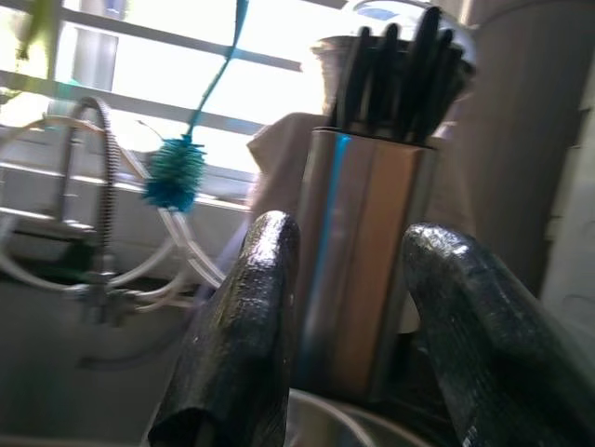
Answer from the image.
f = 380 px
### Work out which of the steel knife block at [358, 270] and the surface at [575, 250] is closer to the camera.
The steel knife block at [358, 270] is nearer.

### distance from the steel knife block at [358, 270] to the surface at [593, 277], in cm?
That's roughly 27.0 centimetres.

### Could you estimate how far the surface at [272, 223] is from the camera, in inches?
Close to 3.5 inches.

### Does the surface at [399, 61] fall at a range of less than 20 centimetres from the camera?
No.

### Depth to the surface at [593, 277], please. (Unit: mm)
It's roughly 396 millimetres from the lens.

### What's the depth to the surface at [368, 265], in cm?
Close to 32.9 centimetres.

